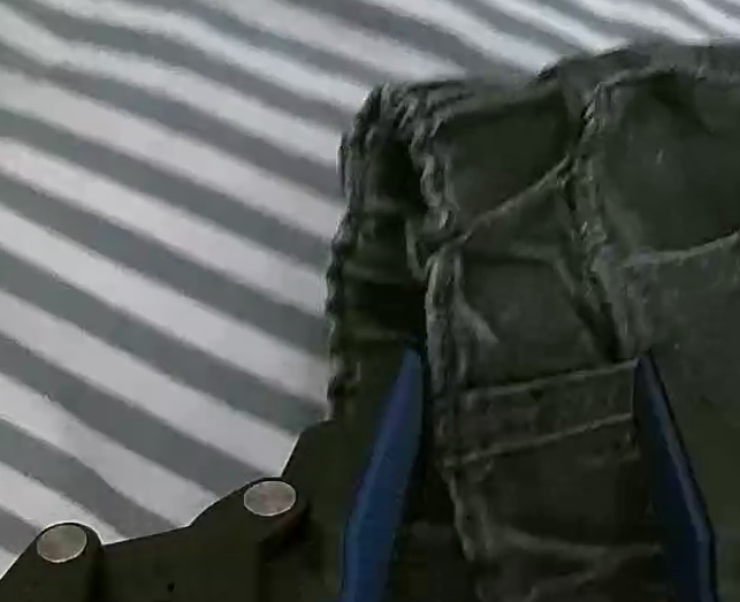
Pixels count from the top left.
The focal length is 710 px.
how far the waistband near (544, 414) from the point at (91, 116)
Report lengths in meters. Around 0.124m.
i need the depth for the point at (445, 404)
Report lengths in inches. Around 5.1in.
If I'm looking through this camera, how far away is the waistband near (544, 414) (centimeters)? Around 13.5cm.
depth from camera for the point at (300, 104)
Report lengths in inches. Around 6.6in.
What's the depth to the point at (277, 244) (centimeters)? Around 15.5cm.
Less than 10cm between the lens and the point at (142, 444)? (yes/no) No.
